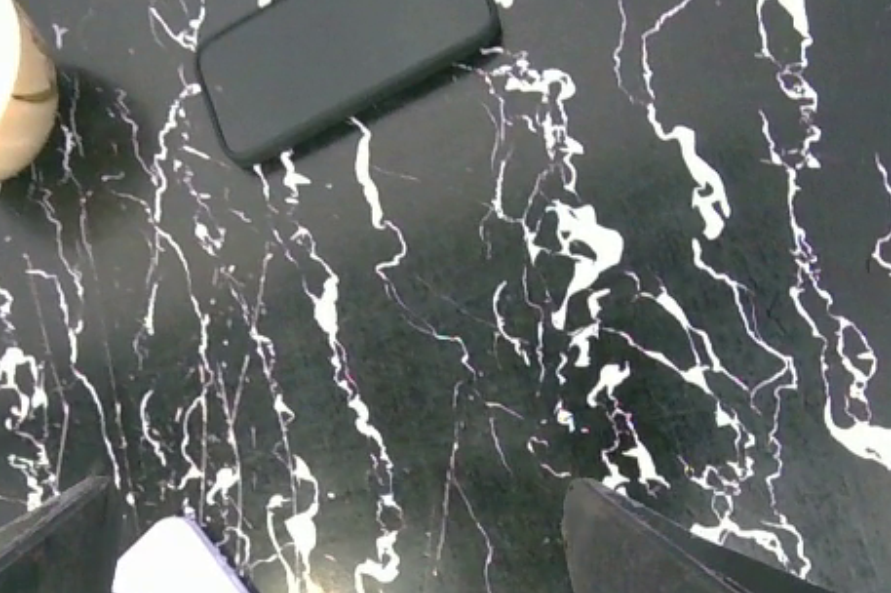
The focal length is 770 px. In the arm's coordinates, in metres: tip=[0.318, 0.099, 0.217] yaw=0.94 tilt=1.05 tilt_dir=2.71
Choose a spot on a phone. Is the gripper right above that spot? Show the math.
Phone: at (400, 10)
Going straight down, the gripper lands at: (497, 505)
Error right in the image ≈ -0.036 m
Error up in the image ≈ 0.239 m
Image right, in the arm's axes = (cos(yaw), sin(yaw)) = (cos(0.94), sin(0.94)) = (0.590, 0.808)
Image up, in the arm's axes = (-sin(yaw), cos(yaw)) = (-0.808, 0.590)
Move = error right × image right + error up × image up = -0.036 × (0.590, 0.808) + 0.239 × (-0.808, 0.590) = (-0.214, 0.112) m
New position = tip + move = (0.318, 0.099) + (-0.214, 0.112) = (0.104, 0.211) m
Length of the move = √((-0.214)² + 0.112²) = 0.242 m
Lined up (within 0.02 m)? 0.242 ≥ 0.02, so no
